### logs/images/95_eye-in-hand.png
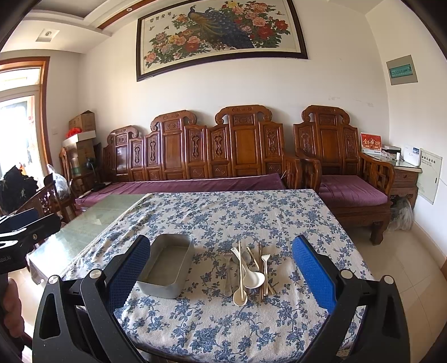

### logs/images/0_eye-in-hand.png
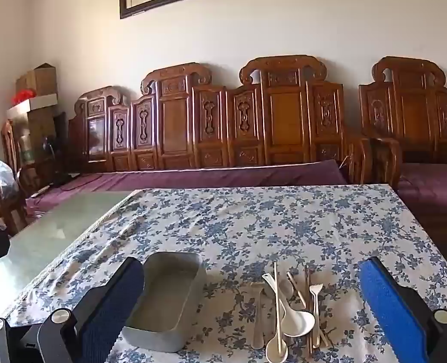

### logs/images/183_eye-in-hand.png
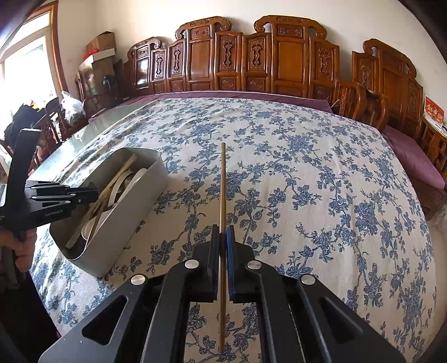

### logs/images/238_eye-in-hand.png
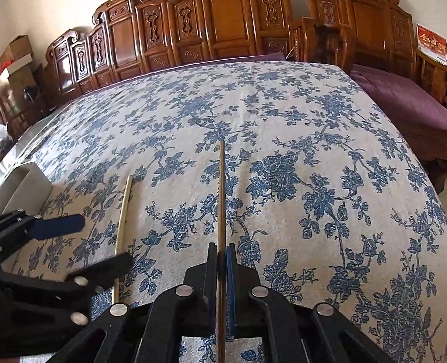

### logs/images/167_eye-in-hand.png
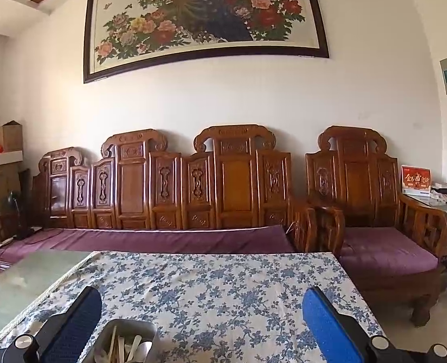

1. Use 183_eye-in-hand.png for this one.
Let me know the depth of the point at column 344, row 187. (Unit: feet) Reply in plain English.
It's about 0.8 feet away.
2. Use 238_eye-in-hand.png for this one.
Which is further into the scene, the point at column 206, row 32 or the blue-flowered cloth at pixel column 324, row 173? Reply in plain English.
Looks like the point at column 206, row 32.
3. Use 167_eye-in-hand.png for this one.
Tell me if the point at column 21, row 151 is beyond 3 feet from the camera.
yes
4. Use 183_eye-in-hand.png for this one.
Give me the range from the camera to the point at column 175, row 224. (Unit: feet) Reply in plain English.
Around 0.7 feet.
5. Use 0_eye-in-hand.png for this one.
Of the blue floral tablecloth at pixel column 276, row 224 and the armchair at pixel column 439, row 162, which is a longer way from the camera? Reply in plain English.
The armchair is farther.
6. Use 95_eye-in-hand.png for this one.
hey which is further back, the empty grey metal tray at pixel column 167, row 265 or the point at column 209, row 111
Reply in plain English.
The point at column 209, row 111.
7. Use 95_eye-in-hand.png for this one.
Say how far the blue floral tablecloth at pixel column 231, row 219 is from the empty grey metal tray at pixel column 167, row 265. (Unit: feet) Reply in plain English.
Just about 1.0 feet.
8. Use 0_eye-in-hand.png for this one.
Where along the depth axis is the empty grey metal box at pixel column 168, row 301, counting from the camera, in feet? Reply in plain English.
Estimated at 1.5 feet.
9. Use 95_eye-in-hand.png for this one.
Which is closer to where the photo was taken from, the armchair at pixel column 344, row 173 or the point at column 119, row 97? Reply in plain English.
I'd say the armchair at pixel column 344, row 173.
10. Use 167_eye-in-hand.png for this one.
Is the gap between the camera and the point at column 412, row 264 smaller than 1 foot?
no
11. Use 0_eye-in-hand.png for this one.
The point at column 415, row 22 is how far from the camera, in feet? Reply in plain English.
Depth: 3.6 feet.
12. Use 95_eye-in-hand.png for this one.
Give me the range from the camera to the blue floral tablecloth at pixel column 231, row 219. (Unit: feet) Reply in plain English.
Approximately 2.2 feet.
